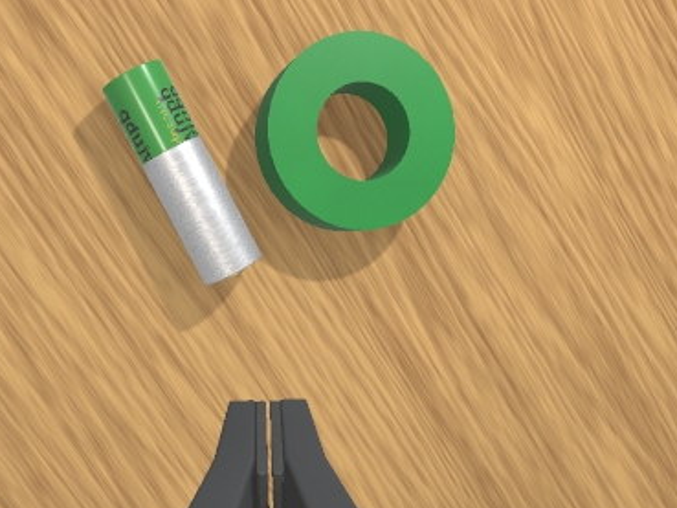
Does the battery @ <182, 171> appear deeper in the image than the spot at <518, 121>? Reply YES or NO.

NO.

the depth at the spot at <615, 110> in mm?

300

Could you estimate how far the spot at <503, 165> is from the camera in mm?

285

